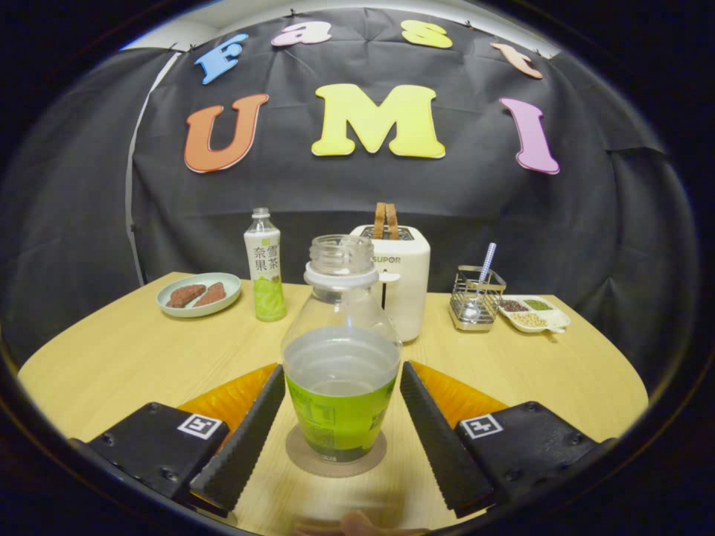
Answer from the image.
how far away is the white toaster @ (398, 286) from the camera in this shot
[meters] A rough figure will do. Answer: around 0.31 m
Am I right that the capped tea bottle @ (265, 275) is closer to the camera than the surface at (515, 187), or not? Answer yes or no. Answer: yes
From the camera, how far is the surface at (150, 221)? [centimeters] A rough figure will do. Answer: around 60 cm
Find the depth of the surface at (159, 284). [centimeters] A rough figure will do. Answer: around 51 cm
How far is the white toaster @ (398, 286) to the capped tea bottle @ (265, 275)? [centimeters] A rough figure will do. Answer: around 21 cm
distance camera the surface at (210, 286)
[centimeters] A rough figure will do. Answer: around 49 cm
